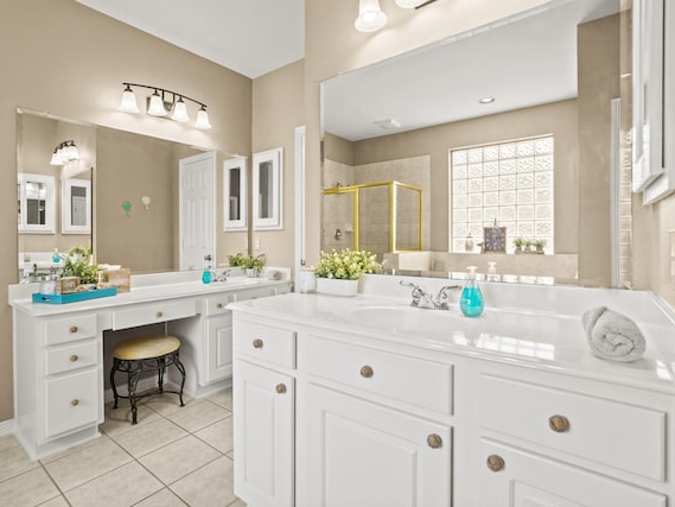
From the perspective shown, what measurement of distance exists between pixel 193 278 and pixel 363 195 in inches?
75.0

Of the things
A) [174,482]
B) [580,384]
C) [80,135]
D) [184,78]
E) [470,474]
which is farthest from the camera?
[184,78]

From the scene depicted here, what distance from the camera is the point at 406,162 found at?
1.84m

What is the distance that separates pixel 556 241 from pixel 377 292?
84cm

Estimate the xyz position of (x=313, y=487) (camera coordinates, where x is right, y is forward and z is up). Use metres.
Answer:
(-0.09, 1.34, -0.88)

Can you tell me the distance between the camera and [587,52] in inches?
53.9

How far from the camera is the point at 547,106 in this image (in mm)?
1451

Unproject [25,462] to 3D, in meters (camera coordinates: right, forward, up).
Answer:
(-1.72, 1.92, -1.15)

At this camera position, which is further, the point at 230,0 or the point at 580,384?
the point at 230,0

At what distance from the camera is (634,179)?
3.86 ft

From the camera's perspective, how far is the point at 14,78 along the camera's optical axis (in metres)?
2.16

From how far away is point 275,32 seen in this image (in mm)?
2854

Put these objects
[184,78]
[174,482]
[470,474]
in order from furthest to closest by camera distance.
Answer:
[184,78] → [174,482] → [470,474]

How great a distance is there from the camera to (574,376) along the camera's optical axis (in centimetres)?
85

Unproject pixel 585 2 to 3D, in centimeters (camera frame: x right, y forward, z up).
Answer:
(93, 137, 94)

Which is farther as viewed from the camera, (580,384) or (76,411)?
(76,411)

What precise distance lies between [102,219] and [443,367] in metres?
2.57

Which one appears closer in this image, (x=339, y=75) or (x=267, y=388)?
(x=267, y=388)

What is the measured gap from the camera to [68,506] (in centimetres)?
161

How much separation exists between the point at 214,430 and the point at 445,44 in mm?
2569

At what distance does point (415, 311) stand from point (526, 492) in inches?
29.9

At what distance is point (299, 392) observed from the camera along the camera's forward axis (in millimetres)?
1370

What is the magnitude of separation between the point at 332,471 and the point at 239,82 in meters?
3.46
